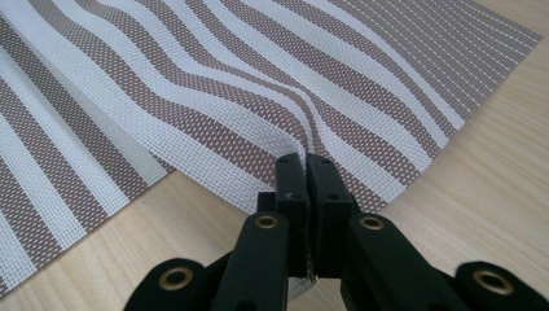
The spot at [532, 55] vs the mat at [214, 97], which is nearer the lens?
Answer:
mat at [214, 97]
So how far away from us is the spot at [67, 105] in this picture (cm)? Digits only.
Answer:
16.7
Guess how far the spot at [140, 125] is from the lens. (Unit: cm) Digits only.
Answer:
15.9
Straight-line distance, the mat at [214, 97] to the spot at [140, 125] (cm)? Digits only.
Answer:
4.5
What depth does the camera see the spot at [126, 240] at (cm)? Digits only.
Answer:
13.3
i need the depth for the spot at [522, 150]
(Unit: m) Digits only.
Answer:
0.168
